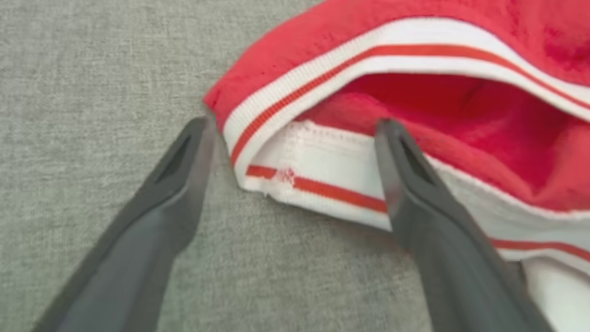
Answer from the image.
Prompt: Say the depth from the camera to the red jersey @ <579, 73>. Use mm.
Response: About 115 millimetres.

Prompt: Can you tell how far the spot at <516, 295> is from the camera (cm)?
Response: About 6.6 centimetres.

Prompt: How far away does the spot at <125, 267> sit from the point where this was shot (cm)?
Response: About 6.7 centimetres.

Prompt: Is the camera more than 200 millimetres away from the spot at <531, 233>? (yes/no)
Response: No.

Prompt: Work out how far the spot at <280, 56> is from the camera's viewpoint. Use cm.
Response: About 11.6 centimetres.

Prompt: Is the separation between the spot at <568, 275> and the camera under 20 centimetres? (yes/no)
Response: Yes.

